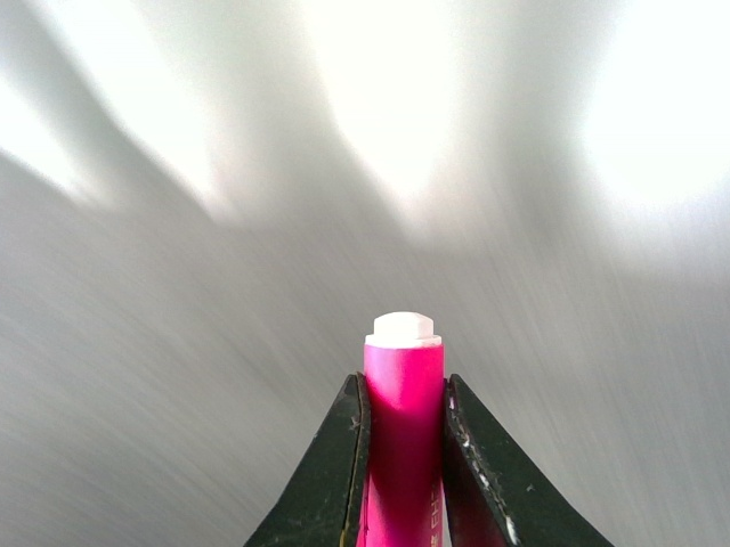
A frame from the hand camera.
the pink pen at (403, 434) to the point at (326, 366) dist	26.0 centimetres
the pink pen at (403, 434) distance to camera	8.8 centimetres
camera-to-point at (574, 456) distance	29.1 centimetres
